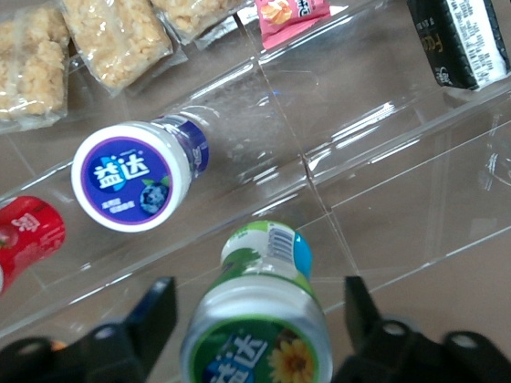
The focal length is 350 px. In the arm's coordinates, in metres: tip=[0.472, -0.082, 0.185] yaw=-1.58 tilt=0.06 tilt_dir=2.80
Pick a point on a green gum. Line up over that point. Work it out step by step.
Green gum: pixel (256, 328)
Spot straight below the gripper: (263, 285)
Gap right in the image ≈ 0.001 m
Gap up in the image ≈ 0.005 m, ignoring height (the point only appears below the landing spot because of the viewpoint)
Image right, in the arm's axes = (cos(yaw), sin(yaw)) = (cos(-1.58), sin(-1.58)) = (-0.009, -1.000)
Image up, in the arm's axes = (-sin(yaw), cos(yaw)) = (1.000, -0.009)
Move = gap right * image right + gap up * image up = 0.001 * (-0.009, -1.000) + 0.005 * (1.000, -0.009) = (0.005, -0.001) m
New position = tip + move = (0.472, -0.082) + (0.005, -0.001) = (0.477, -0.083) m
Distance to move = sqrt(0.005^2 + (-0.001)^2) = 0.005 m
Already lined up (within 0.02 m)? 0.005 < 0.02, so yes
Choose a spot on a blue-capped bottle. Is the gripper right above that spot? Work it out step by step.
Blue-capped bottle: pixel (136, 175)
Spot straight below the gripper: (263, 285)
Gap right in the image ≈ -0.062 m
Gap up in the image ≈ 0.045 m
Image right, in the arm's axes = (cos(yaw), sin(yaw)) = (cos(-1.58), sin(-1.58)) = (-0.009, -1.000)
Image up, in the arm's axes = (-sin(yaw), cos(yaw)) = (1.000, -0.009)
Move = gap right * image right + gap up * image up = -0.062 * (-0.009, -1.000) + 0.045 * (1.000, -0.009) = (0.046, 0.062) m
New position = tip + move = (0.472, -0.082) + (0.046, 0.062) = (0.518, -0.020) m
Distance to move = sqrt(0.046^2 + 0.062^2) = 0.077 m
Lined up (within 0.02 m)? 0.077 >= 0.02, so no
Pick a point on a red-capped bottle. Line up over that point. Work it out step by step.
Red-capped bottle: pixel (21, 232)
Spot straight below the gripper: (263, 285)
Gap right in the image ≈ -0.161 m
Gap up in the image ≈ 0.001 m
Image right, in the arm's axes = (cos(yaw), sin(yaw)) = (cos(-1.58), sin(-1.58)) = (-0.009, -1.000)
Image up, in the arm's axes = (-sin(yaw), cos(yaw)) = (1.000, -0.009)
Move = gap right * image right + gap up * image up = -0.161 * (-0.009, -1.000) + 0.001 * (1.000, -0.009) = (0.002, 0.161) m
New position = tip + move = (0.472, -0.082) + (0.002, 0.161) = (0.474, 0.079) m
Distance to move = sqrt(0.002^2 + 0.161^2) = 0.161 m
Already lined up (within 0.02 m)? 0.161 >= 0.02, so no
